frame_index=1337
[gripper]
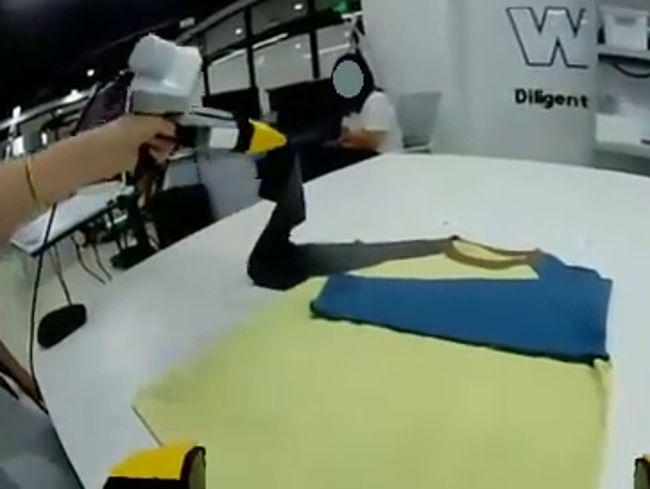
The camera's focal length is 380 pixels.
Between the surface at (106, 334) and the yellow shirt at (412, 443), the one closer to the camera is the yellow shirt at (412, 443).
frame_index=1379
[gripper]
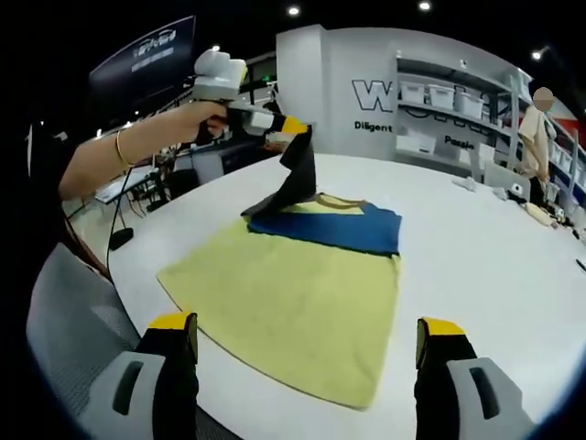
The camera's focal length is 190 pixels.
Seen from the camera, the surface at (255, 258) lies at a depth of 31.3 cm.
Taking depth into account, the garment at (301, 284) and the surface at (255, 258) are 9.7 cm apart.
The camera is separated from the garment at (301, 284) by 26.2 cm.
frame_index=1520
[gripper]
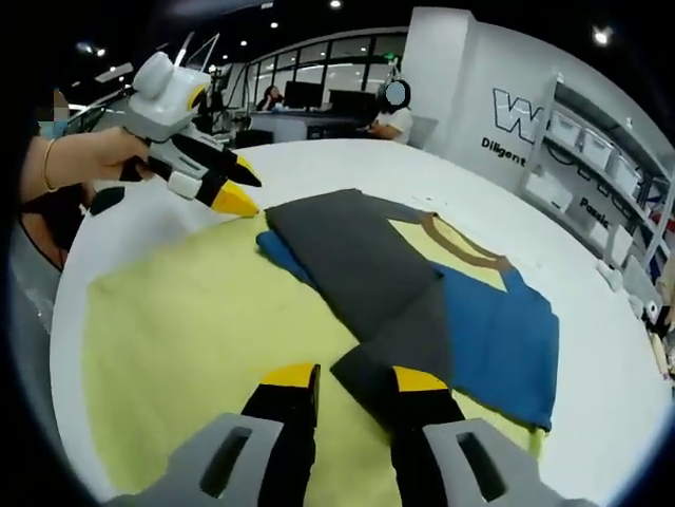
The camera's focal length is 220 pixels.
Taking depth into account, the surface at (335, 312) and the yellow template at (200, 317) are 9.8 cm apart.
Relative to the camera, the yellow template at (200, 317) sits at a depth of 12.8 cm.
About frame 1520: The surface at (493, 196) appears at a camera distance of 52.1 cm.
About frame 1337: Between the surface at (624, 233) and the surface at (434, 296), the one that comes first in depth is the surface at (434, 296).
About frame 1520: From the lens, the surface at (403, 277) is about 18.8 cm away.
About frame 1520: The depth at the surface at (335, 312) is 15.2 cm.
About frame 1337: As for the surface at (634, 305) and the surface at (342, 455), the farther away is the surface at (634, 305).
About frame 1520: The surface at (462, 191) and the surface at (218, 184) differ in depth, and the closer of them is the surface at (218, 184).
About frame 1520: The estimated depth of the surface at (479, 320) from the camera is 16.0 cm.
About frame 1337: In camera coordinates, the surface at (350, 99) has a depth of 211.7 cm.
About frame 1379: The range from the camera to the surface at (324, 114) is 228.2 cm.
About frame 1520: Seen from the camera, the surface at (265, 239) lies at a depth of 19.4 cm.
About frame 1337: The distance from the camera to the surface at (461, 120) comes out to 258.0 cm.
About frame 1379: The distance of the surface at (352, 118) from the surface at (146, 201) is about 389.7 cm.
